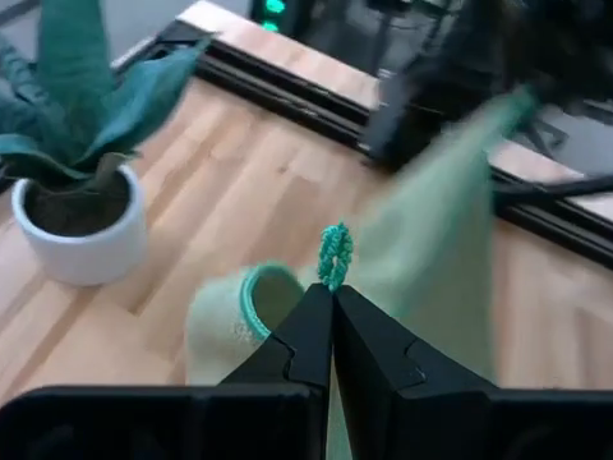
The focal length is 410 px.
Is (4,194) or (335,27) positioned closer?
(4,194)

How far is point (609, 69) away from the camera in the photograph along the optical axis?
257mm

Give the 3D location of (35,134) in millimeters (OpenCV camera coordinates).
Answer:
(-203, -71, 303)

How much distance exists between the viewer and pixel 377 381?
0.066 metres

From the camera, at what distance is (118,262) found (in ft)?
1.206

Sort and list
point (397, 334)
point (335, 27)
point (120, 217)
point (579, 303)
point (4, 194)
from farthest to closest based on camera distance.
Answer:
point (335, 27) > point (579, 303) > point (4, 194) > point (120, 217) > point (397, 334)

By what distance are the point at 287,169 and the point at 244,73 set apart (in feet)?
0.592

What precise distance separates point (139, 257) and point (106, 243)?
0.219ft

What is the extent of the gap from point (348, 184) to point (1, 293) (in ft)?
1.266

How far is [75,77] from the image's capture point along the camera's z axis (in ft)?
0.978

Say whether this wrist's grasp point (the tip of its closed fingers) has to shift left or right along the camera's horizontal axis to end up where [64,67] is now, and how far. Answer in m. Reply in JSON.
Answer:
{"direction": "left", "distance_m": 0.183}

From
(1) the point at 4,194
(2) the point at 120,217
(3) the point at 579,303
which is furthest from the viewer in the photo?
(3) the point at 579,303

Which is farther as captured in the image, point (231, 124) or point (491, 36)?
point (231, 124)

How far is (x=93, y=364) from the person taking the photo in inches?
13.50

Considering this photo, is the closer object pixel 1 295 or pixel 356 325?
pixel 356 325

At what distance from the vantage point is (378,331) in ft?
0.250

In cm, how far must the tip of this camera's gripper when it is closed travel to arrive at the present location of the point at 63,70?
29.3

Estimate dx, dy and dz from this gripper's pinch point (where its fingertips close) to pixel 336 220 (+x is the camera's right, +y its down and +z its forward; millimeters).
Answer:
(27, -31, 389)

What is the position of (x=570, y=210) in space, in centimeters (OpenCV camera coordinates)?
(37.1, -2.8, 58.3)

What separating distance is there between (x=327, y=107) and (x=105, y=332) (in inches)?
16.31

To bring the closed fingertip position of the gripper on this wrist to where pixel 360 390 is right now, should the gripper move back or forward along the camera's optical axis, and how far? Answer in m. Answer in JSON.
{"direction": "back", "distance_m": 0.034}

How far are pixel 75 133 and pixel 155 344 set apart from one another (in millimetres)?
188

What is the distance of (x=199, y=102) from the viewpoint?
1.822ft

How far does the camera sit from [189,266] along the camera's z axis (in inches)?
16.36

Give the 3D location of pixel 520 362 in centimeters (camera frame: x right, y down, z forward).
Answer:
(23.3, 14.4, 45.0)

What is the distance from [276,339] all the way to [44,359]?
350 millimetres

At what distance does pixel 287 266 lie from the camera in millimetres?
446
